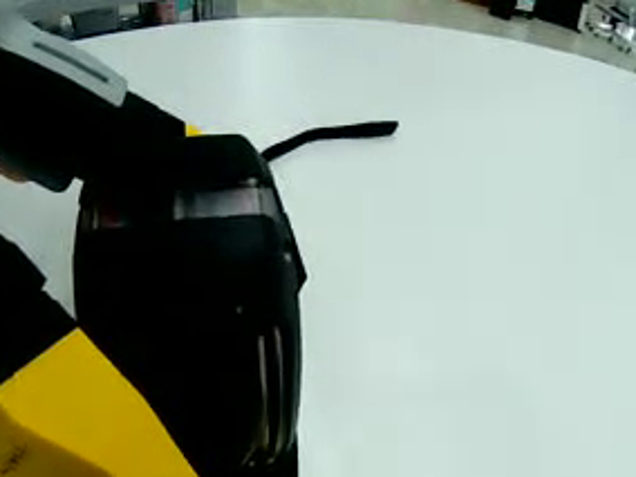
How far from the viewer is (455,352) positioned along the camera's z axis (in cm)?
17.0

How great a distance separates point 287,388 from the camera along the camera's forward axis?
0.280 feet

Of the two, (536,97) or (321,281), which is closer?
(321,281)

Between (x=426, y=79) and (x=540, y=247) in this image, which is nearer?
(x=540, y=247)

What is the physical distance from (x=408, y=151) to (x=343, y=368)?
15.4cm

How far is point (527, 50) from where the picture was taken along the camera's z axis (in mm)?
507

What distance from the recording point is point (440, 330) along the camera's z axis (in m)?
0.177

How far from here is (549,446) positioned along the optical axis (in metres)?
0.145

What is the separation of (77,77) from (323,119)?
7.31 inches

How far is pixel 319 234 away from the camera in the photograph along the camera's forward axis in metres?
0.209

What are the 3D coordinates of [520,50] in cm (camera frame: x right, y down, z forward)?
(24.7, -22.9, 49.8)

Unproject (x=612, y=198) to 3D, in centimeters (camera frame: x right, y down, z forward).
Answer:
(20.3, -3.6, 27.9)

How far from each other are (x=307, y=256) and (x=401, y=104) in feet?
0.567

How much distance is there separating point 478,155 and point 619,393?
0.537 feet

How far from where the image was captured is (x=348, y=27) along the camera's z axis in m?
0.448

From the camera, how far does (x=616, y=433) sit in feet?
0.496

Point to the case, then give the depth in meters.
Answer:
(186, 303), 0.082 meters

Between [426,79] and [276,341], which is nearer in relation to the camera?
[276,341]
